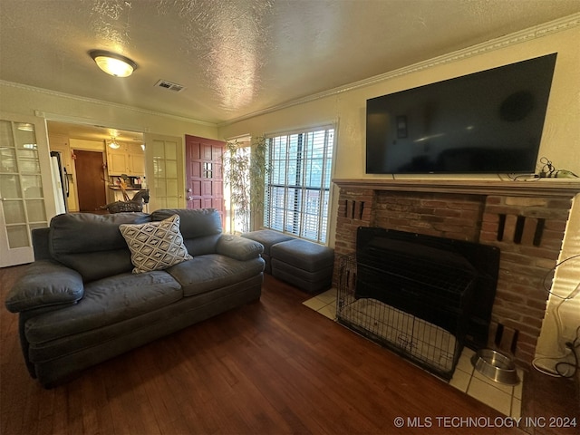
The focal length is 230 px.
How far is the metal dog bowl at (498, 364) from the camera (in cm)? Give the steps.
Endpoints: (471, 357), (519, 379)
True size: about 38.0 cm
Apparent size = sqrt((519 - 471)^2 + (379 - 357)^2) = 53 px
Depth = focal length * true size / apparent size = 230 * 38.0 / 53 = 164.9 cm
